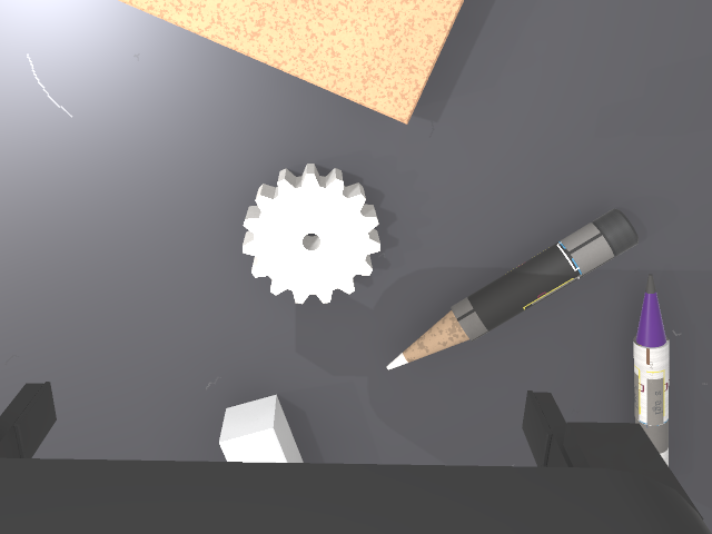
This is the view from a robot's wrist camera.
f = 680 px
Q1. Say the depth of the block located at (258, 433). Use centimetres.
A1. It's roughly 26.4 centimetres from the lens.

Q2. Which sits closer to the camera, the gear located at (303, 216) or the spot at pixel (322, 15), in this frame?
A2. That would be the spot at pixel (322, 15).

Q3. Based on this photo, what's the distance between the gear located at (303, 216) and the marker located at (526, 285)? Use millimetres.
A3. About 88 millimetres apart.

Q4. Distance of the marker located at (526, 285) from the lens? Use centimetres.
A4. The depth is 25.6 centimetres.

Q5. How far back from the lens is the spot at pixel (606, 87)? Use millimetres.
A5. The camera is 245 millimetres from the spot at pixel (606, 87).

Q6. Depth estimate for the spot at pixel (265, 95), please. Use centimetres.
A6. About 23.9 centimetres.

